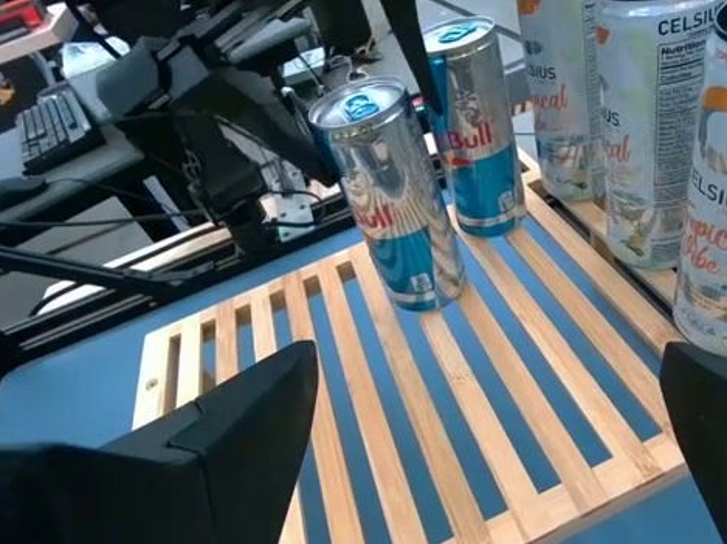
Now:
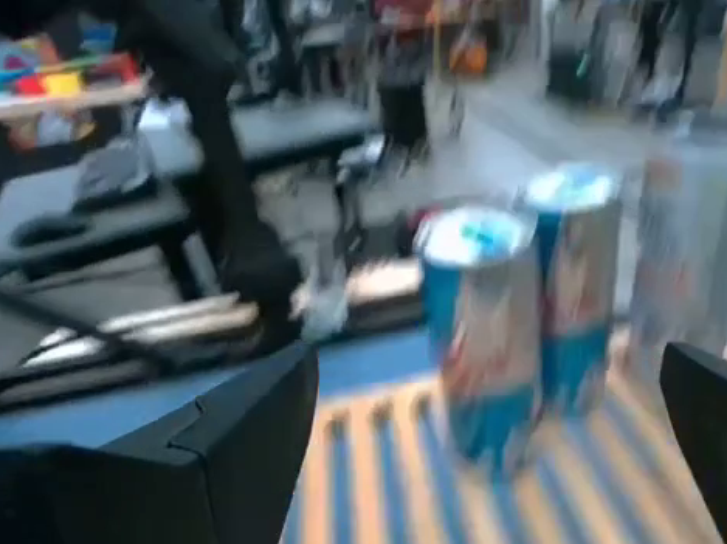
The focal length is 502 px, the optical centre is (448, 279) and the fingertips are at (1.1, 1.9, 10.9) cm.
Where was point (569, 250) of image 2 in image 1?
[456, 88]
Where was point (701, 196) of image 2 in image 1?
[562, 19]
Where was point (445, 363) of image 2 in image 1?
[359, 217]
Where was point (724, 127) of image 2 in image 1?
out of view
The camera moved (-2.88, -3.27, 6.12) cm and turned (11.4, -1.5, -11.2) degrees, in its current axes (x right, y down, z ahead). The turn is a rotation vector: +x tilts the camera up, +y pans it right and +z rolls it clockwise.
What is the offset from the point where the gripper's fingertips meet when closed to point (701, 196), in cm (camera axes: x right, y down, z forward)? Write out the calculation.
In image 1: (562, 19)
Lens distortion: small
Corrected for the turn = (562, 19) rotated by (-11.4, 1.5, 11.2) degrees = (603, 159)
Parallax in x = 603 − 701 = -98 px
Pixels from centre = 603 − 448 = 155 px
Depth = (focal length × move right − pixels from centre × move ahead) / parallax = (502 × (-2.88) − 155 × 6.12) / (-98) = (-1445.76 − 948.6) / (-98) = -2394.36 / (-98) = 24.4 cm
Right of the camera = (x − centre x) × depth / focal length = (701 − 448) × 24.4 / 502 = 12.3 cm
Down from the camera = (y − centre y) × depth / focal length = (196 − 279) × 24.4 / 502 = -4.0 cm
From the fingertips = (right, down, depth) − fingertips = (12.3, -4.0, 24.4) − (1.1, 1.9, 10.9) = (11.2, -5.9, 13.5) cm
Would the fingertips close on that exact spot? no
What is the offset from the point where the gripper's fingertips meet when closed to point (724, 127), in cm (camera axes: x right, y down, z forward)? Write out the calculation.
In image 1: out of view, so can't triangulate
Depth ≈ 24.0 cm
Right of the camera ≈ 13.3 cm
Down from the camera ≈ -7.4 cm
From the fingertips = (right, down, depth) − fingertips = (13.3, -7.4, 24.0) − (1.1, 1.9, 10.9) = (12.2, -9.3, 13.1) cm
Would the fingertips close on that exact spot? no
